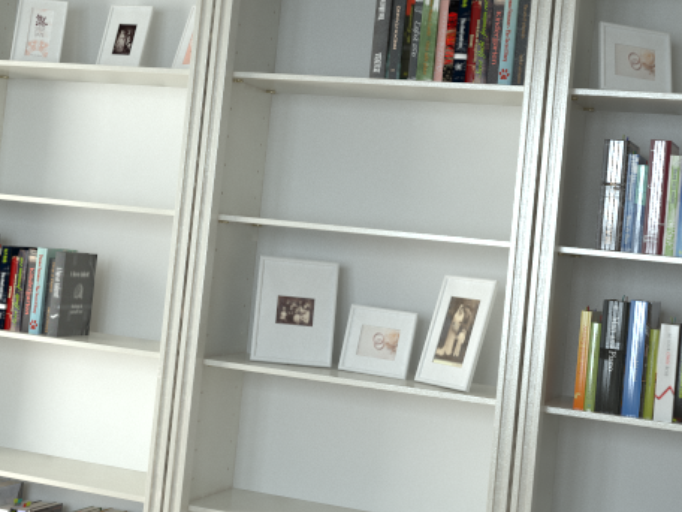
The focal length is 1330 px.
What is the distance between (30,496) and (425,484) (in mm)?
1335

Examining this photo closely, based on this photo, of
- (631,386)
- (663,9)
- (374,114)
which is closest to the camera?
(631,386)

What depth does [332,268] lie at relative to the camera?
12.8 feet

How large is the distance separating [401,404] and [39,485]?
1.26m

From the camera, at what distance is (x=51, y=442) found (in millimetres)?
4314

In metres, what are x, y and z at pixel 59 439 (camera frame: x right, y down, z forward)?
(-0.90, 0.58, 4.30)

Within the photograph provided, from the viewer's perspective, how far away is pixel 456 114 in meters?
3.85

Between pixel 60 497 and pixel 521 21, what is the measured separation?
2116 millimetres

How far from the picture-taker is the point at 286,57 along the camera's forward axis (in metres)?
4.05

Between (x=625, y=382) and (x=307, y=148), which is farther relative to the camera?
(x=307, y=148)

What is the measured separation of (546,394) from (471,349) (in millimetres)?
228

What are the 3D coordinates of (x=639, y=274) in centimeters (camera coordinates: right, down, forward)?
(82, 5, 365)

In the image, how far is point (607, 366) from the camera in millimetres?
3377

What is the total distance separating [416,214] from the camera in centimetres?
389

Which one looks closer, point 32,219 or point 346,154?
point 346,154

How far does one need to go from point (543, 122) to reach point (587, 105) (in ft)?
0.86

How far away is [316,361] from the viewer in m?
3.82

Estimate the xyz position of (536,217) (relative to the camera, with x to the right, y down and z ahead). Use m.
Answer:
(0.50, -0.10, 3.42)

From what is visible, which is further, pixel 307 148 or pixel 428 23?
pixel 307 148

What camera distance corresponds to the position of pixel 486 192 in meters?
3.81

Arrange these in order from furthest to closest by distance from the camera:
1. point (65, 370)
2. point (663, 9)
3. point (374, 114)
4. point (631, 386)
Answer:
1. point (65, 370)
2. point (374, 114)
3. point (663, 9)
4. point (631, 386)

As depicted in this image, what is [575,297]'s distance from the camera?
3.72 meters

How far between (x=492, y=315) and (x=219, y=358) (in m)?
0.79
